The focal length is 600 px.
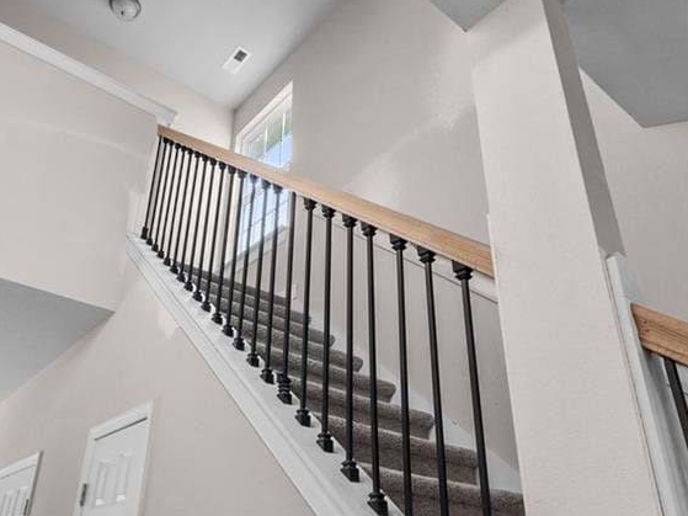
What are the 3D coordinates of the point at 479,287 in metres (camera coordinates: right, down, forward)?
(0.64, 0.15, 2.97)

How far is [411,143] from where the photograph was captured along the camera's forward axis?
12.7 ft

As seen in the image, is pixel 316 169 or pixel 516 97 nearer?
pixel 516 97

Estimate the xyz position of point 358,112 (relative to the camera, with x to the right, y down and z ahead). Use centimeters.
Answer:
(9, -106, 453)

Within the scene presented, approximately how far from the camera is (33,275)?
294cm

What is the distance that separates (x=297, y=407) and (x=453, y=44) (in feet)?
8.90

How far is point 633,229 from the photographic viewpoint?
2.47m

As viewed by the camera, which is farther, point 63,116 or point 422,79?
point 422,79

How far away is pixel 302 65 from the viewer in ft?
18.3

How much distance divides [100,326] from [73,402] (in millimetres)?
462

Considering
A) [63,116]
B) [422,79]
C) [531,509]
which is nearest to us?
[531,509]

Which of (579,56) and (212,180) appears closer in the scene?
(579,56)

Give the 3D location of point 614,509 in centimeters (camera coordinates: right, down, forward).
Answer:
(43, 40, 98)

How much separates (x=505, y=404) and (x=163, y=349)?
1.53 m

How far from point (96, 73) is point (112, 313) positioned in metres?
1.50

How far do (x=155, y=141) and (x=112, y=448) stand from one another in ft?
6.59

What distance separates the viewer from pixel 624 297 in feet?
3.65

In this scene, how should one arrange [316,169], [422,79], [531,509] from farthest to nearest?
[316,169], [422,79], [531,509]

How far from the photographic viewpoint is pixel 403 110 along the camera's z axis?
4.07 metres

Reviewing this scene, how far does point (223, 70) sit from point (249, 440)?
16.7ft

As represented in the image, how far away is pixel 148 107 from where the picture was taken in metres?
3.82

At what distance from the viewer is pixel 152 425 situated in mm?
2333

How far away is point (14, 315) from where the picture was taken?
125 inches
